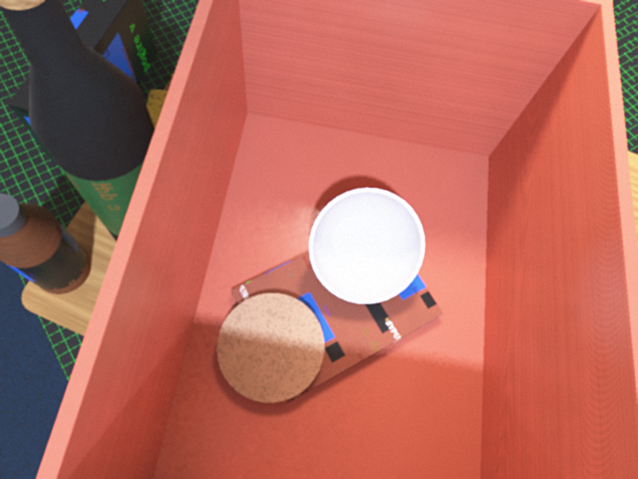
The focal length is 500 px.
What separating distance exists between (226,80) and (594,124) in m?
0.29

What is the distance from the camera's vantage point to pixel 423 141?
57.3 cm

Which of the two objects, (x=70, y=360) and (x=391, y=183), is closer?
(x=70, y=360)

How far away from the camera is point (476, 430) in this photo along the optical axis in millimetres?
464

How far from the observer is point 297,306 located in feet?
1.54

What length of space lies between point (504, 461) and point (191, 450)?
0.862 feet

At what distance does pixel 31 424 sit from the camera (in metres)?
1.09

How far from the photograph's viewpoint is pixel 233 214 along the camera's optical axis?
0.53 m

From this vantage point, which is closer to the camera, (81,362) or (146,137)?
(81,362)

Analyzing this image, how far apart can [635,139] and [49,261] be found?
65.8 centimetres

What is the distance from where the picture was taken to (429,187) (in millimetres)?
559

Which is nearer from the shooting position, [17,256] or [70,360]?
[17,256]

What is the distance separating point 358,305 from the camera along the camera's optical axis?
0.49 metres

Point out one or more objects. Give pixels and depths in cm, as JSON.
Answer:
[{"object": "bottle", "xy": [41, 247], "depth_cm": 40.4}, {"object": "bowl", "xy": [367, 245], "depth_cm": 50.0}, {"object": "coaster", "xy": [270, 347], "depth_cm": 46.0}]

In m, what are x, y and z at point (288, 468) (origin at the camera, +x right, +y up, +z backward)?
(-0.026, -0.199, -0.438)

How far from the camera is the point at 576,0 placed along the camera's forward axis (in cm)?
38.2

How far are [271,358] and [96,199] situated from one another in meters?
0.20

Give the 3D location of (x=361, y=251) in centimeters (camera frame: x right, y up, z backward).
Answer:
(4.2, -1.2, -50.0)
